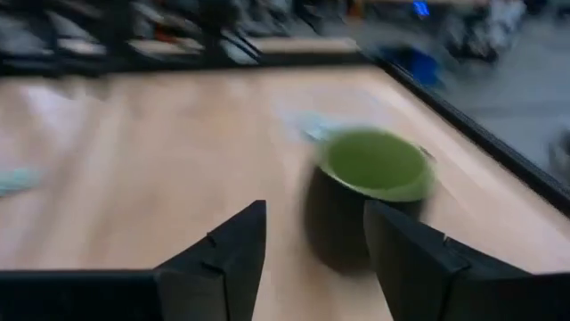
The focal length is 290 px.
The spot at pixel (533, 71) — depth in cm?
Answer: 304.4 centimetres
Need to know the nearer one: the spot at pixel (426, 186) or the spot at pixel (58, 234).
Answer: the spot at pixel (426, 186)
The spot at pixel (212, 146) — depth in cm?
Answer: 37.8 centimetres
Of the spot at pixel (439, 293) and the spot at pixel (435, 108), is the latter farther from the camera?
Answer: yep
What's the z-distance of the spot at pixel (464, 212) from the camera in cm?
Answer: 31.9 centimetres
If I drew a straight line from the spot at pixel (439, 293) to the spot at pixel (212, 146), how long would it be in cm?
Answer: 34.4 centimetres
